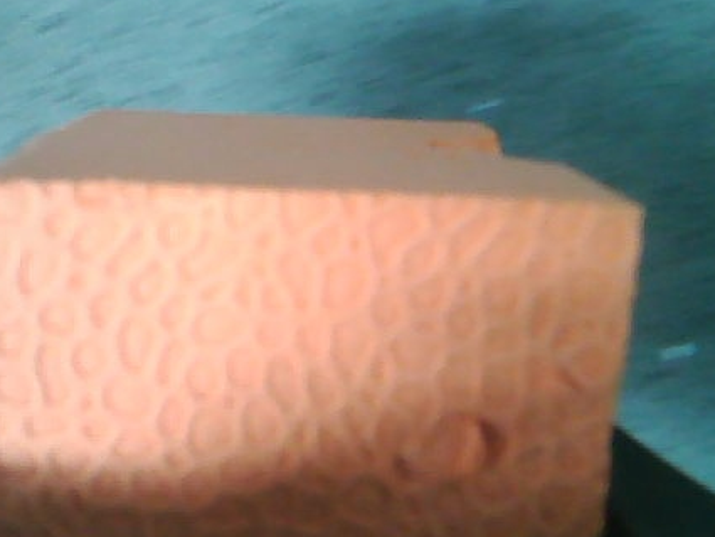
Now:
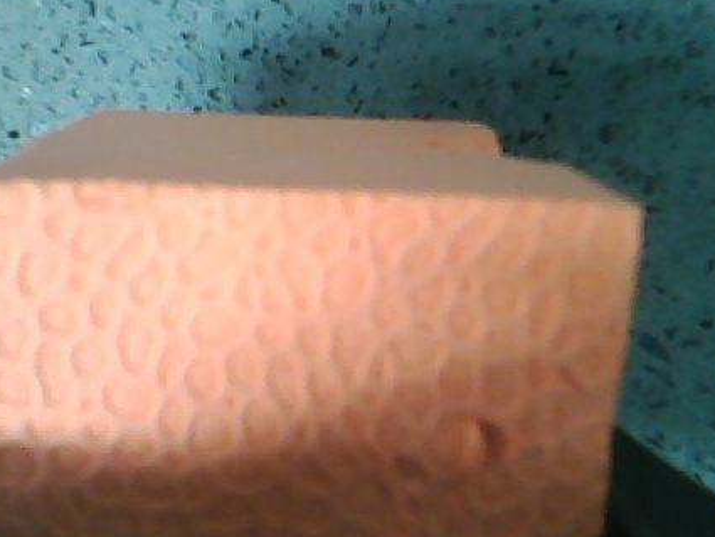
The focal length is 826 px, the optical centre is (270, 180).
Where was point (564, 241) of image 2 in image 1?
moved
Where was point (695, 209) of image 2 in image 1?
hidden
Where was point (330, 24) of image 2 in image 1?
hidden
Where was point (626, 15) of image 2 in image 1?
hidden
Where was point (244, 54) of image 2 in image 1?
hidden
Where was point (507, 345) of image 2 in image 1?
moved
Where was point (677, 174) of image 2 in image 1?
hidden
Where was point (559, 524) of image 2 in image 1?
on the gripper
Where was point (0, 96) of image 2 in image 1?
out of view
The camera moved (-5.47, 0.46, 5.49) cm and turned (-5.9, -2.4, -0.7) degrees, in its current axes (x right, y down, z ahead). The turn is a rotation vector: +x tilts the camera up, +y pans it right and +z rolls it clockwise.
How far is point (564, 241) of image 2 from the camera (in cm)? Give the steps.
In image 1: it moved, so can't triangulate
Depth ≈ 7.0 cm
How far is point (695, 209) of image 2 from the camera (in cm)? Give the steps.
In image 1: hidden, so can't triangulate
Depth ≈ 14.7 cm
